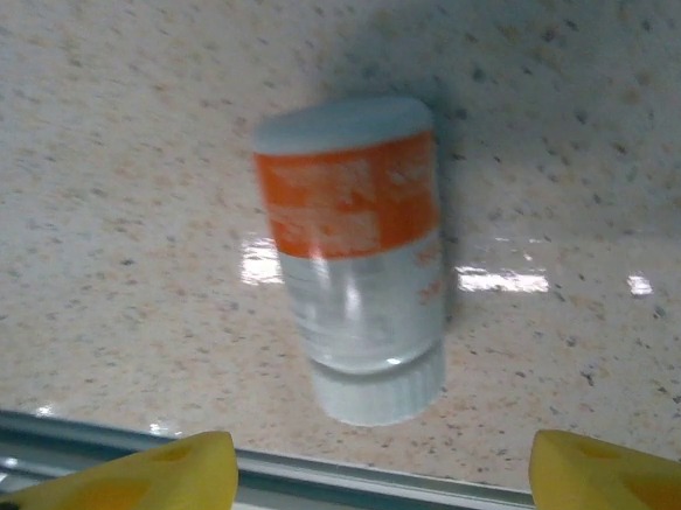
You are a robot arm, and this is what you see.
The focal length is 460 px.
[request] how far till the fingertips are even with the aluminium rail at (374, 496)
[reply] 8.1 cm
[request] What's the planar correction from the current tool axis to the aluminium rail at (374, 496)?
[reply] 0.2 cm to the left, 11.4 cm down
